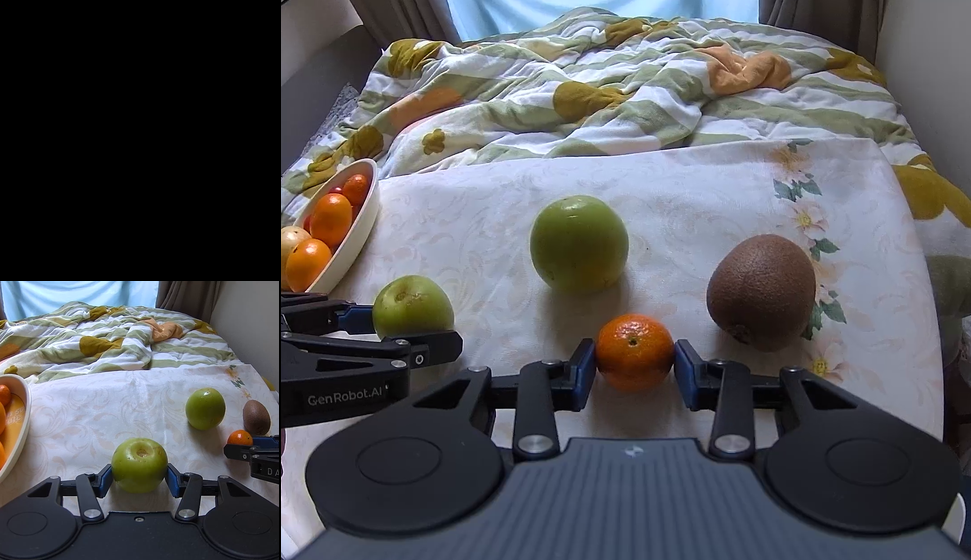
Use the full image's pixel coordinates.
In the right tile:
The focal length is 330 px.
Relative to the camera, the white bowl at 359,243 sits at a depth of 22.8 centimetres.
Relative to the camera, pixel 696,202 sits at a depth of 21.0 centimetres.
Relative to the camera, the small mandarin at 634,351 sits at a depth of 12.4 centimetres.
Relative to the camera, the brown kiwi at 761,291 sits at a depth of 13.6 centimetres.
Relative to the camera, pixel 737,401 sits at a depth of 7.4 centimetres.
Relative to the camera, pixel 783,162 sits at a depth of 21.9 centimetres.
